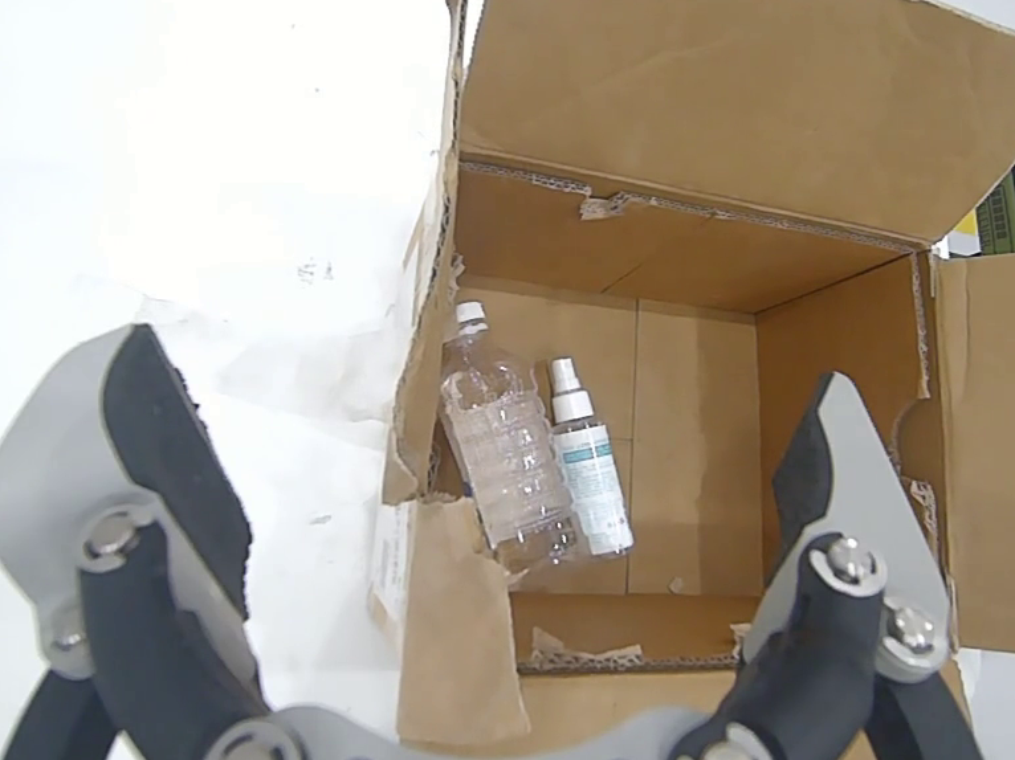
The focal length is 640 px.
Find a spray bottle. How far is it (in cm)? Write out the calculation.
Pixel: (581, 472)
Edge pixels: (557, 357), (613, 555)
Span in pixels = sqrt((613 - 557)^2 + (555 - 357)^2) = 206 px
Real span: about 13.9 cm
Distance from the camera = focal length * real span / span in pixels = 640 * 13.9 / 206 = 43.2 cm
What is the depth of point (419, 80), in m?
0.49
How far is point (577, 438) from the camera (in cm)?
43.2
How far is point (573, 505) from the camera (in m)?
0.42
